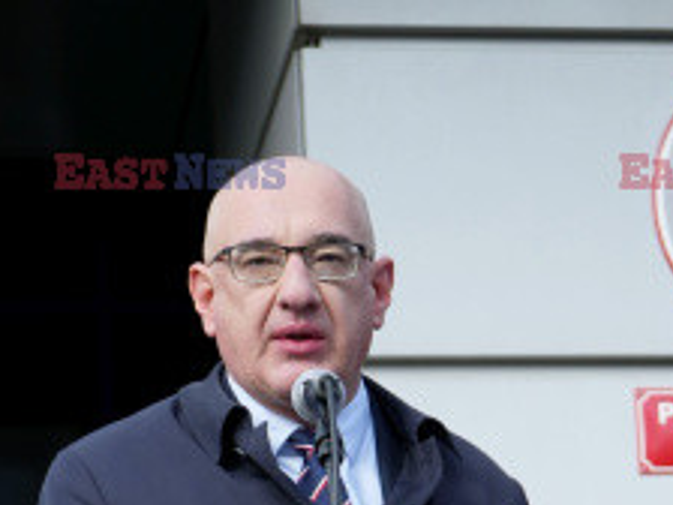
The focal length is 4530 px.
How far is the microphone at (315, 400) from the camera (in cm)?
501.1
